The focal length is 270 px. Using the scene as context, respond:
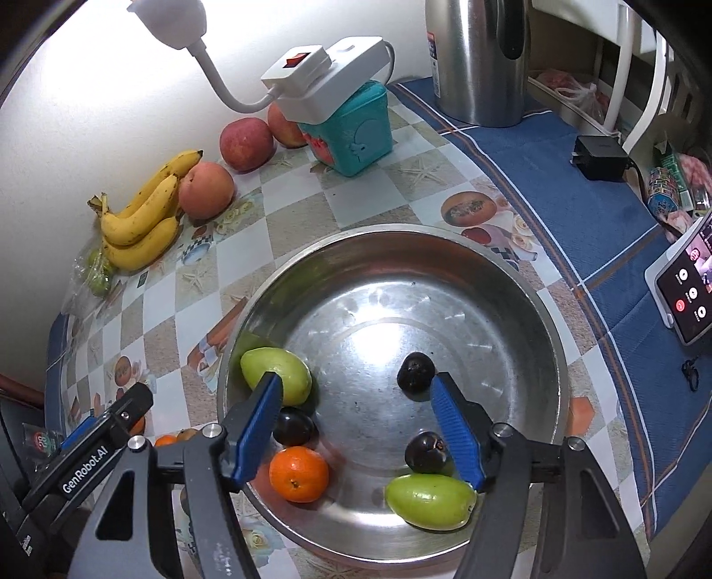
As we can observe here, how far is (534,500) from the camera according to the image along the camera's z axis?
12.5 centimetres

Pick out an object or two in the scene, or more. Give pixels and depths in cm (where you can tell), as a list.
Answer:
- teal box (352, 129): 21.3 cm
- phone (688, 290)
- white power strip (321, 71): 15.3 cm
- steel kettle (476, 58)
- black adapter (601, 156)
- steel bowl (392, 230): 19.0 cm

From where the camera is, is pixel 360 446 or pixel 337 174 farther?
pixel 337 174

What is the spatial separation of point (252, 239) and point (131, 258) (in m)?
0.22

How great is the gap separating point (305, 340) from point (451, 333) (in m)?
0.11

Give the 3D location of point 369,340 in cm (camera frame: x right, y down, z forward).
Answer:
(1.1, 2.5, 20.1)

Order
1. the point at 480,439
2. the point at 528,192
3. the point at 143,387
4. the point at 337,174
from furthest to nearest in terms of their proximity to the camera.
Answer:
the point at 337,174 > the point at 528,192 > the point at 143,387 > the point at 480,439

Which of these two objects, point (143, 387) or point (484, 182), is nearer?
point (143, 387)

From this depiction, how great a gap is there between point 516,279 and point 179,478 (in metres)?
0.20

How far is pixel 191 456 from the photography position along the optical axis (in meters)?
0.06

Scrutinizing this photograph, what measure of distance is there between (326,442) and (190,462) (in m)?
0.14

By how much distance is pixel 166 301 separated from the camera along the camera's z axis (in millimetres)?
269

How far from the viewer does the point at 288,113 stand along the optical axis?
0.19m

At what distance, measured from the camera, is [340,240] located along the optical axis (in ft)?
0.65

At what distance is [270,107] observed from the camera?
10.79 inches

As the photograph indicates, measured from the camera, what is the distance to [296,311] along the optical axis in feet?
0.70

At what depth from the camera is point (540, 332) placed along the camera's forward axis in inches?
5.67

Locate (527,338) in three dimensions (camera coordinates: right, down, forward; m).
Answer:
(0.114, 0.021, 0.154)
